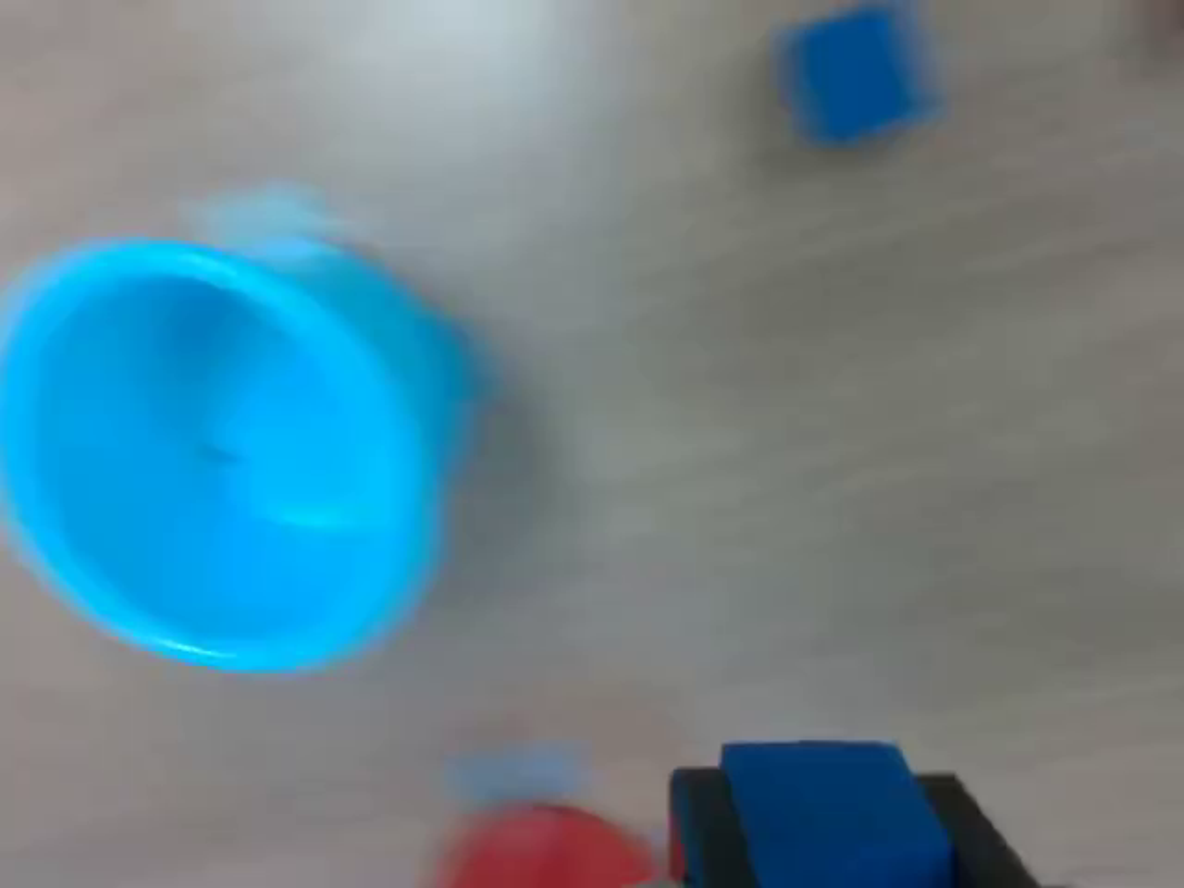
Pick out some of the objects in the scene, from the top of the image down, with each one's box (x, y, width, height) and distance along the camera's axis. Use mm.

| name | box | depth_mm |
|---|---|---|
| blue plastic cup | [0, 239, 474, 433] | 316 |
| red round object | [440, 805, 219, 83] | 339 |

